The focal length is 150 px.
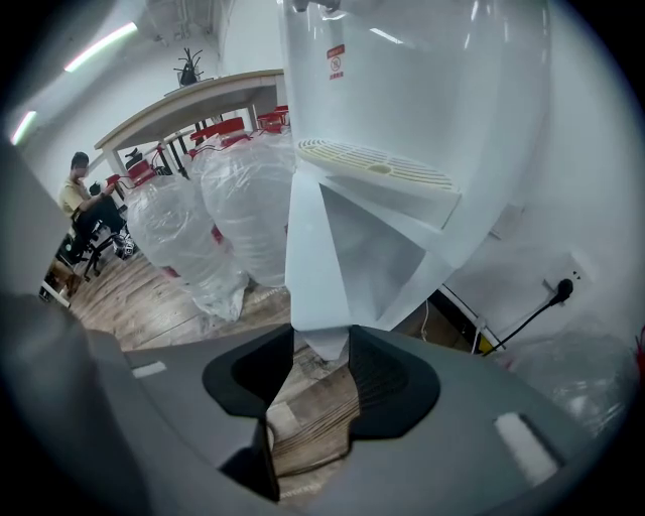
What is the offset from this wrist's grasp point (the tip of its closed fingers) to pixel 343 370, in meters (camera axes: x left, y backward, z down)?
(-0.071, -0.267, 0.284)

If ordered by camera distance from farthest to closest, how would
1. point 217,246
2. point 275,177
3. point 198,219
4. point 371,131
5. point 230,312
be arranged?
point 230,312 > point 217,246 > point 198,219 > point 275,177 > point 371,131

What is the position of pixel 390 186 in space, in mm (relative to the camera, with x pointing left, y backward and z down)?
(-52, -103, -50)

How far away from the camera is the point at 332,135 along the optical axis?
170 mm

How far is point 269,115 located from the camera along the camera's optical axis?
0.904ft

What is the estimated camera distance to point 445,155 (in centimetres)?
7.9

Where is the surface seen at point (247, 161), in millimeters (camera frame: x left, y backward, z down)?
(147, -260, -184)

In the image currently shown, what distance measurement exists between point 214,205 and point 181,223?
11.2 centimetres

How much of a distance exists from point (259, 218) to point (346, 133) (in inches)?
10.47

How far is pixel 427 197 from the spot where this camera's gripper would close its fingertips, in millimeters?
123

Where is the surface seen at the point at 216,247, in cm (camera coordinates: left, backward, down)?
(32.4, -41.6, -1.9)

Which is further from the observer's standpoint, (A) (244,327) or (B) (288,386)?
(A) (244,327)

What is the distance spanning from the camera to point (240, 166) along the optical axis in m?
0.258

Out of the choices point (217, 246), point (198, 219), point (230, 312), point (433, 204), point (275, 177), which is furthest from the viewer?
point (230, 312)

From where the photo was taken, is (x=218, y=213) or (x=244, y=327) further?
(x=244, y=327)

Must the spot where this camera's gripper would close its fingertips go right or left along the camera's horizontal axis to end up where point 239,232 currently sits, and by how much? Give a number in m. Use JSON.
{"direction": "left", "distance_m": 0.195}

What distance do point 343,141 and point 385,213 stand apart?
0.107 meters

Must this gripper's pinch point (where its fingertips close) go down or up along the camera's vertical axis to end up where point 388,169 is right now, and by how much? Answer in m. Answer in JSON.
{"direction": "up", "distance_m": 0.118}

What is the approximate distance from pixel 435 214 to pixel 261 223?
0.351 m

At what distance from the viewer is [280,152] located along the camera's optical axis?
281 millimetres

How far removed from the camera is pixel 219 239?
0.419 meters

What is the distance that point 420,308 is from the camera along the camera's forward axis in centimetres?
46.1

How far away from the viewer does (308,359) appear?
15.61 inches

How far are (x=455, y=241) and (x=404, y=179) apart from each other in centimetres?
5.8

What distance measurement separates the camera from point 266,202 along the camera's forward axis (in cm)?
32.2

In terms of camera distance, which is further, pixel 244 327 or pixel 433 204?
pixel 244 327

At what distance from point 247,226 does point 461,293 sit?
0.634 metres
